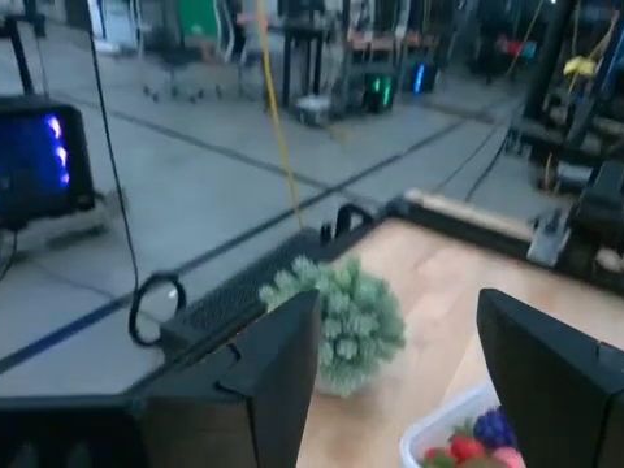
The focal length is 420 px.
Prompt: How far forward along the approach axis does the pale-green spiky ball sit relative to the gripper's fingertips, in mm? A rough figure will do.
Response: about 251 millimeters

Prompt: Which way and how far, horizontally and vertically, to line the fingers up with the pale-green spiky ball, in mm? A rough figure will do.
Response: left: 12 millimeters, then down: 158 millimeters

